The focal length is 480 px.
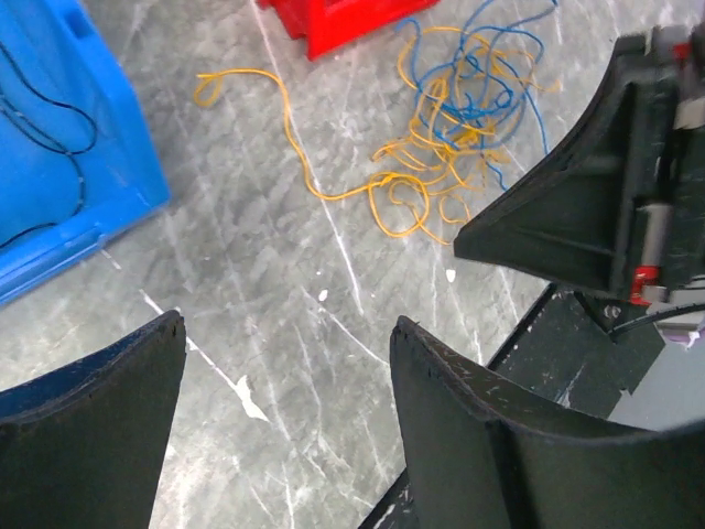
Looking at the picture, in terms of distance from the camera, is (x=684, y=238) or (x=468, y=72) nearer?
(x=684, y=238)

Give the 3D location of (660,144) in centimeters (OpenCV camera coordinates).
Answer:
(11.1, -4.4, 18.3)

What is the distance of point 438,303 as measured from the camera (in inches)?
14.43

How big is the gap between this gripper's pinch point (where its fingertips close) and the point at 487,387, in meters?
0.073

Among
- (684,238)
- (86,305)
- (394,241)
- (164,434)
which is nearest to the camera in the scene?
(164,434)

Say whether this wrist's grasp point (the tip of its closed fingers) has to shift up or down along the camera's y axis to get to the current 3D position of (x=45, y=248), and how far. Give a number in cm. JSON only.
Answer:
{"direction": "up", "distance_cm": 2.6}

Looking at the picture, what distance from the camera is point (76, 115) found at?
0.860 ft

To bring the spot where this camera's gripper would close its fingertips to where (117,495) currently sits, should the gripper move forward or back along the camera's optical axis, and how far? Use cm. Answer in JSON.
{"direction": "back", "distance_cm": 5.7}

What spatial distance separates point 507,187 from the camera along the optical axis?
15.90 inches

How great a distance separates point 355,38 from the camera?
0.320 m

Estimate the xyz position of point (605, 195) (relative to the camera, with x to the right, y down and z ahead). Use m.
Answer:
(0.106, -0.029, 0.211)

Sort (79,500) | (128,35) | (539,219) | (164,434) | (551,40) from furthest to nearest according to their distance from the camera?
(551,40)
(128,35)
(539,219)
(164,434)
(79,500)

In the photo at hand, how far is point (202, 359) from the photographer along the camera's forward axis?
28.8 centimetres

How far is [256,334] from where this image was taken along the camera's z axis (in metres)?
0.304

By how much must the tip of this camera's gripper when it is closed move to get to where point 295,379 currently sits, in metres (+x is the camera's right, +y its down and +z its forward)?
(-0.018, 0.058, 0.166)

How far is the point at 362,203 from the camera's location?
345mm

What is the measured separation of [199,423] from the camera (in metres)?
0.285

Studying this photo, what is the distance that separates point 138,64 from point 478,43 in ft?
0.888

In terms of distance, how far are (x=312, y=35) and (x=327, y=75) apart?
0.049m

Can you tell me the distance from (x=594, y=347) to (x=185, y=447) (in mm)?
345

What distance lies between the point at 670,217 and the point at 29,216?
306 millimetres

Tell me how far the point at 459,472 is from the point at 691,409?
1.654 feet

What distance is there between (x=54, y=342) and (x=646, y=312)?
18.70 inches

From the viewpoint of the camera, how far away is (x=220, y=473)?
0.945ft

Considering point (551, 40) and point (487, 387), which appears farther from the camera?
point (551, 40)

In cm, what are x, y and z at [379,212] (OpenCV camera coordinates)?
(1.9, -3.8, 35.0)

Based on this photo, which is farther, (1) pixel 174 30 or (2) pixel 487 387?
(1) pixel 174 30
